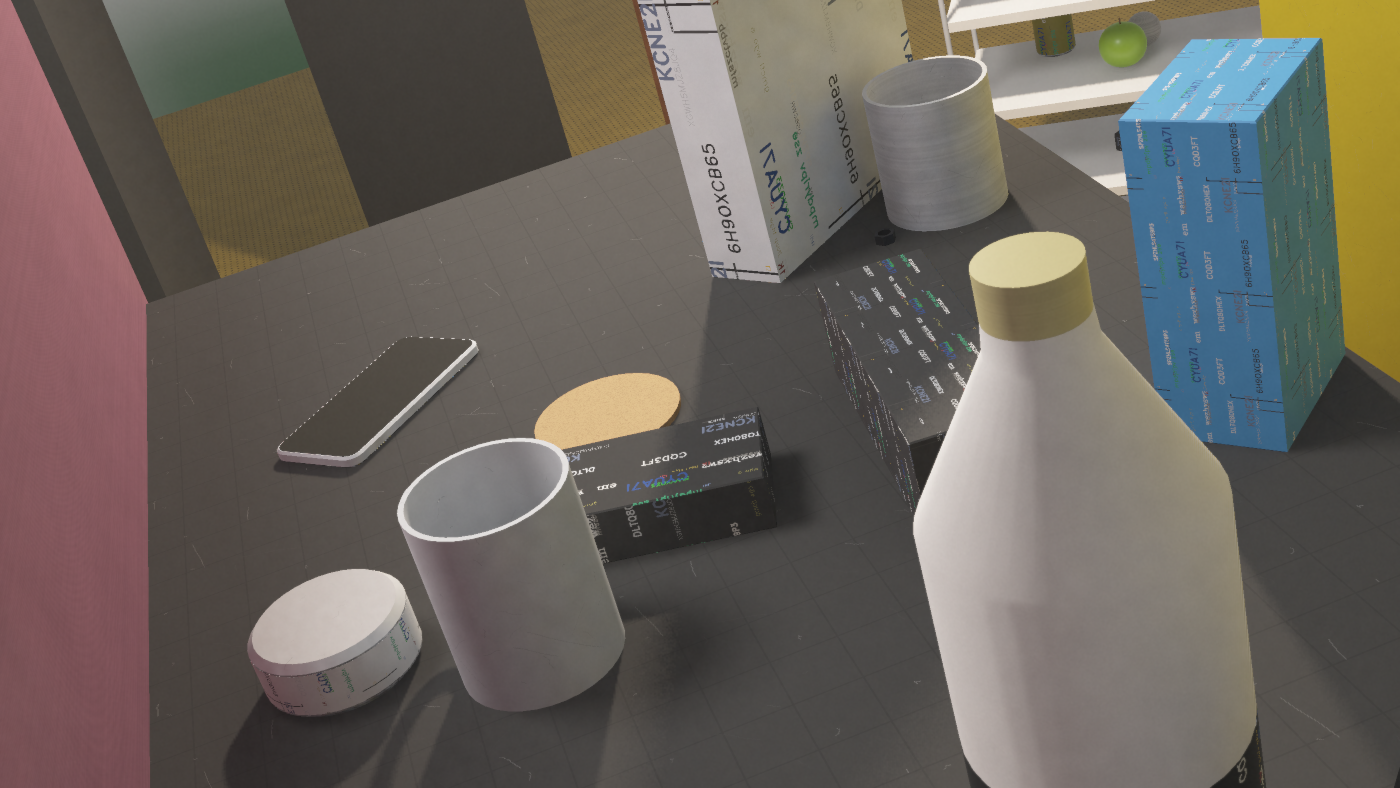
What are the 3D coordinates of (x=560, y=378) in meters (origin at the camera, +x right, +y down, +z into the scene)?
(-0.091, -0.010, 1.140)

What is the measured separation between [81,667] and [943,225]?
2.066 feet

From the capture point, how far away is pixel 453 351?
1194 mm

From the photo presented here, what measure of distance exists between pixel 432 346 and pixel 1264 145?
606 mm

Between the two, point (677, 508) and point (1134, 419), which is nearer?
point (1134, 419)

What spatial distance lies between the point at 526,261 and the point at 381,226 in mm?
193

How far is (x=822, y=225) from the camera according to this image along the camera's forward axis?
121.1 centimetres

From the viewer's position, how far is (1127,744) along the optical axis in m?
0.48

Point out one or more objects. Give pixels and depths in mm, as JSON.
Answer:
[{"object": "phone", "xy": [377, 402], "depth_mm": 1156}, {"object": "bottle", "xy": [1082, 555], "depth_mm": 453}]

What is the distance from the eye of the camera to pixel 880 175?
3.952 ft

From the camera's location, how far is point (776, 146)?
1156 millimetres

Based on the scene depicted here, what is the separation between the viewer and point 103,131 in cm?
242.5

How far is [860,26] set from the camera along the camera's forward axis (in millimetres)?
1221

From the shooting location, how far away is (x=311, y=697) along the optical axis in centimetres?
87.6

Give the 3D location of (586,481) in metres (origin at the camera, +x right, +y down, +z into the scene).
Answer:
(-0.062, 0.048, 0.956)

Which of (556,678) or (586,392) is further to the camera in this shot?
(586,392)

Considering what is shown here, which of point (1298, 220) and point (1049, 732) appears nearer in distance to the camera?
point (1049, 732)

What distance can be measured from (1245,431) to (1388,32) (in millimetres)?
694
